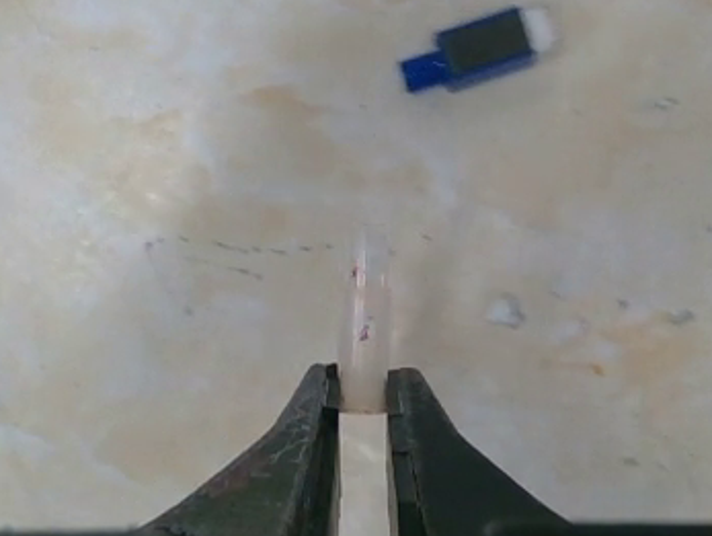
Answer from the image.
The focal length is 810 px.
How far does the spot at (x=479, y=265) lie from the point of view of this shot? Somewhere near 0.205m.
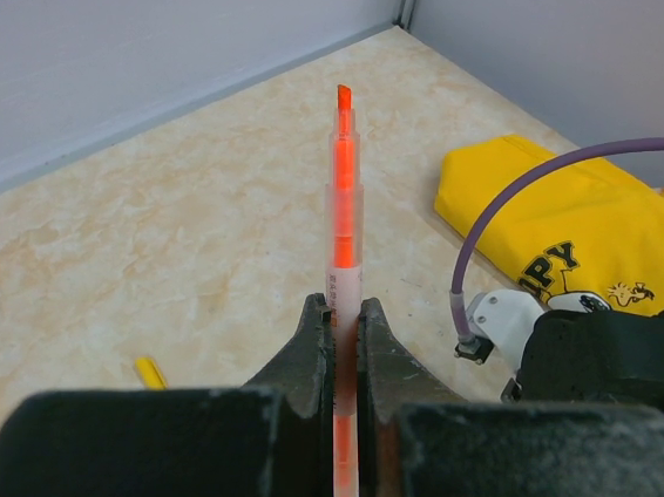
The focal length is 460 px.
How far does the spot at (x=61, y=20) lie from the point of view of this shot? Somewhere near 0.479m.
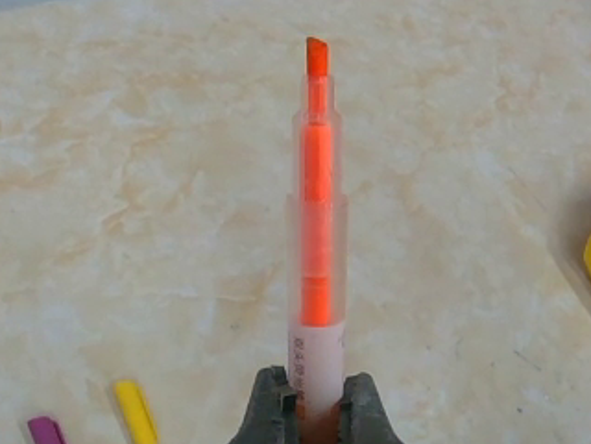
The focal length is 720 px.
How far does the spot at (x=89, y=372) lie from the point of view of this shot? Somewhere near 0.396m.
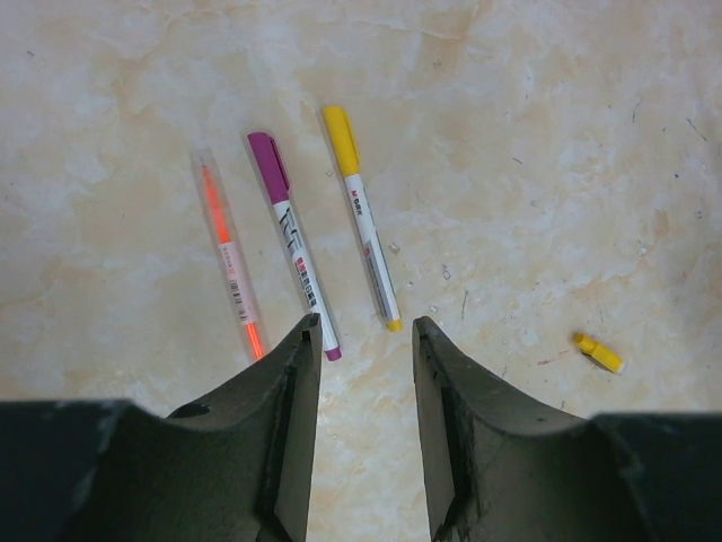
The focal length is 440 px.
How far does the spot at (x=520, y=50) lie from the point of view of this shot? Somewhere near 0.295m.
